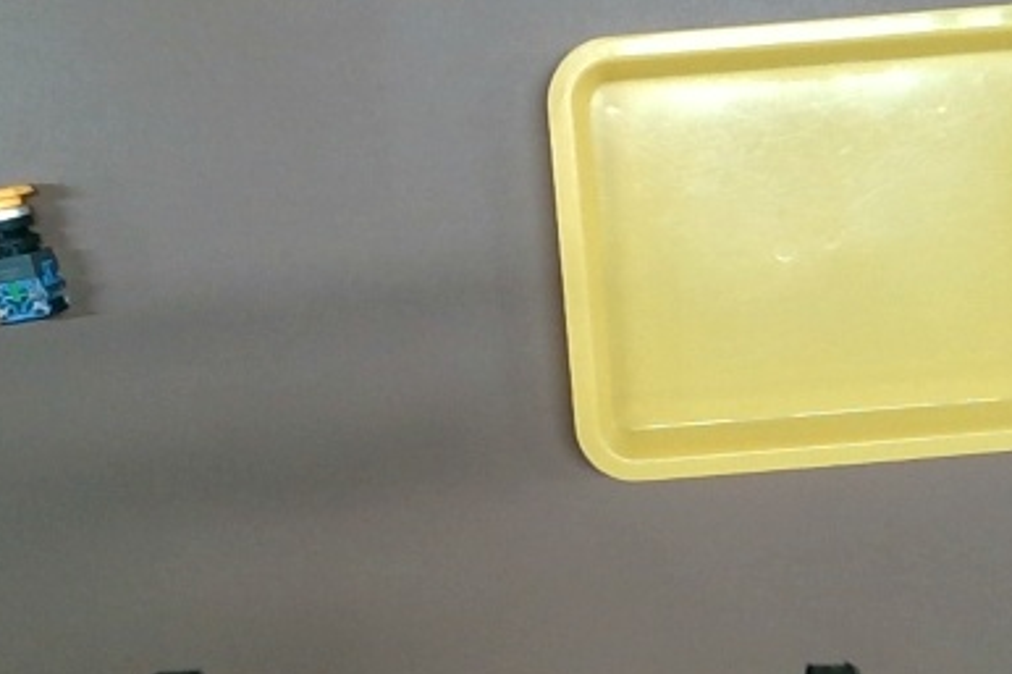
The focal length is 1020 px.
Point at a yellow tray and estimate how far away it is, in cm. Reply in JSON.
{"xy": [845, 234], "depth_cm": 61.6}
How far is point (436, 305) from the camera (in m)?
0.63
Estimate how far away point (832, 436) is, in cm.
62.5
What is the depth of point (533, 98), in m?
0.60
